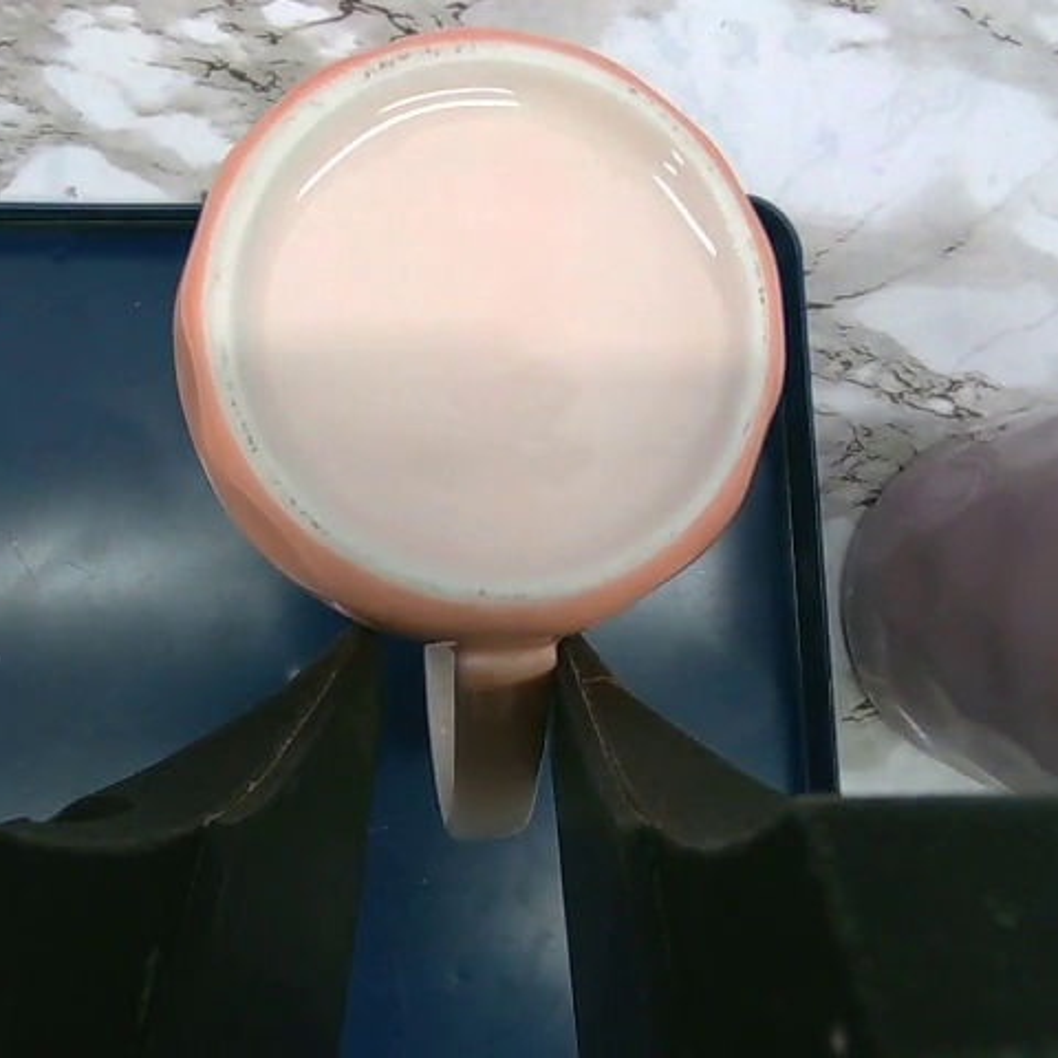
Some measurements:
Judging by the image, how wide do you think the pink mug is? 7.8 centimeters.
